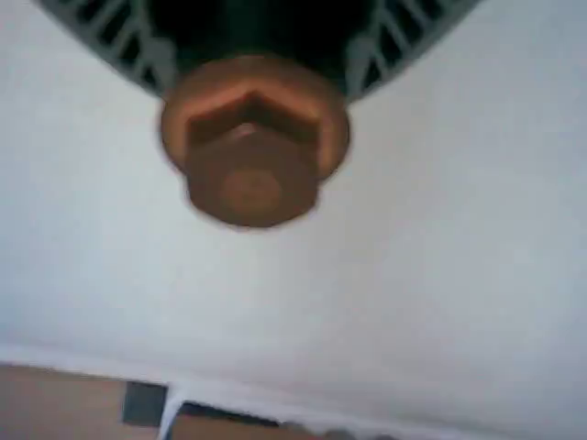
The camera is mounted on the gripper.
Checking: how far is the spot at x=78, y=414 from my camera right now, in centimetres? Answer in JSON.
Answer: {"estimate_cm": 26.5}
Judge whether the spot at x=27, y=425 lies more than 40 centimeters away from the camera. Answer in JSON.
Answer: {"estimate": false}
I'd like the distance from the camera to the spot at x=528, y=397. Use centimetres. Answer in JSON.
Answer: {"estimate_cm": 23.1}
What is the depth value of the spot at x=487, y=425, in centimetres? Answer in JSON.
Answer: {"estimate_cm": 22.9}
What distance is there between the spot at x=27, y=425 and the spot at x=78, y=414, in centimetres? Answer in JSON.
Answer: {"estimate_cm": 3.7}
